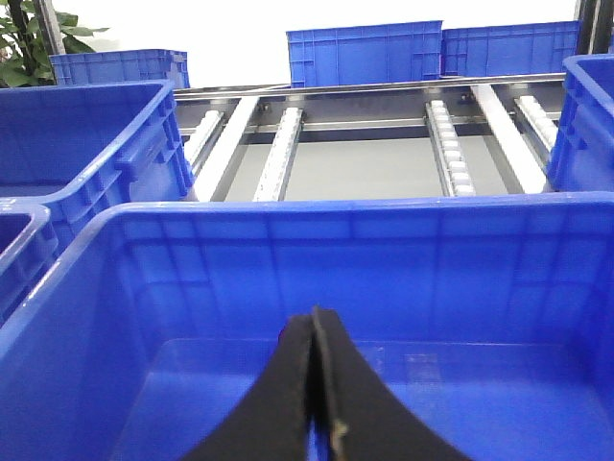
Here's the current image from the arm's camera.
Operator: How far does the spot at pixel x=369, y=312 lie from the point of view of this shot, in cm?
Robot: 44.0 cm.
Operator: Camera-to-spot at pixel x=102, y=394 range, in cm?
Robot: 38.0 cm.
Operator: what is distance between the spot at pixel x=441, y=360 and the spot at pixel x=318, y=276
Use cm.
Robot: 14.2 cm.
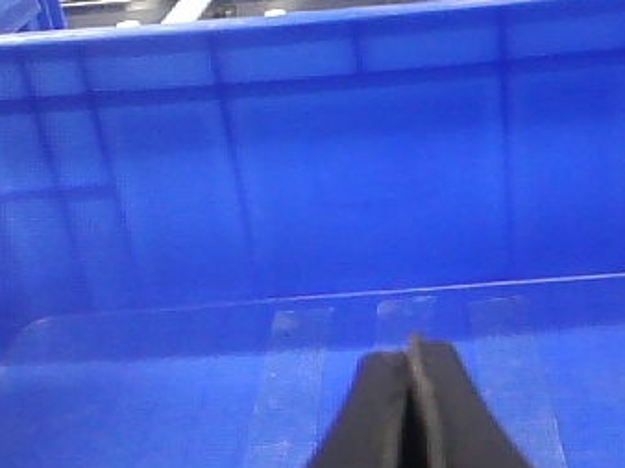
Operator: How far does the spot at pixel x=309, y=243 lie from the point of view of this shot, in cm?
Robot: 48.9 cm.
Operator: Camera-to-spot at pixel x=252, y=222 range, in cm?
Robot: 48.6 cm.
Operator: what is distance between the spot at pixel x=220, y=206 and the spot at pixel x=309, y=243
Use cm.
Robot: 5.1 cm.
